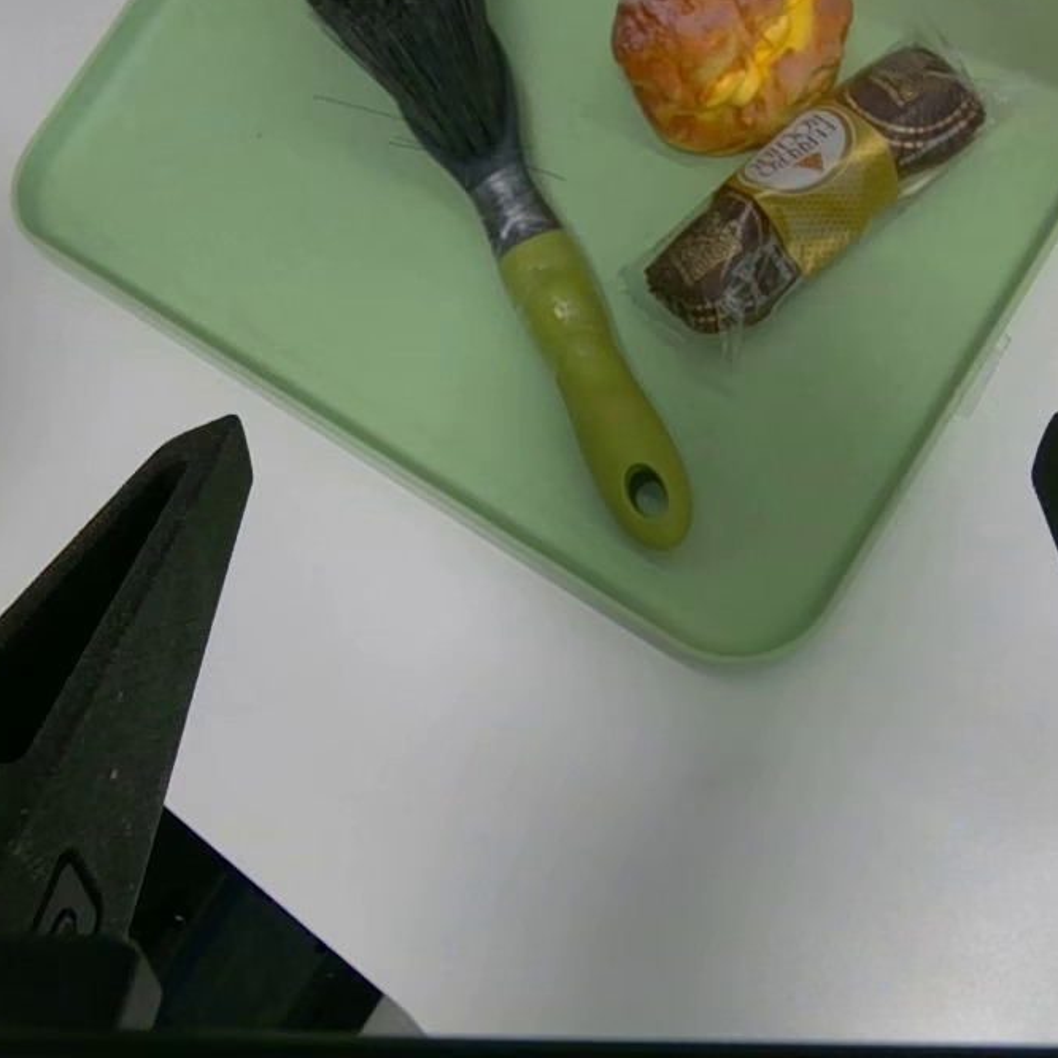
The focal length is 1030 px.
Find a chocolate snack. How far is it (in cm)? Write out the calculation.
Location: (764, 237)
Edges: (672, 310), (954, 70)
Span in the image = √((954 - 672)² + (310 - 70)²) = 370 px
Actual span ≈ 11.3 cm
Depth = focal length × actual span / span in the image = 1030 × 11.3 / 370 = 31.5 cm
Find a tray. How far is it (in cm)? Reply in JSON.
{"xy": [227, 186], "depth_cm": 41.7}
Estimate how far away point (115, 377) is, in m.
0.411
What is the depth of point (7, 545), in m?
0.404
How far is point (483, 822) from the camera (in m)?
0.330
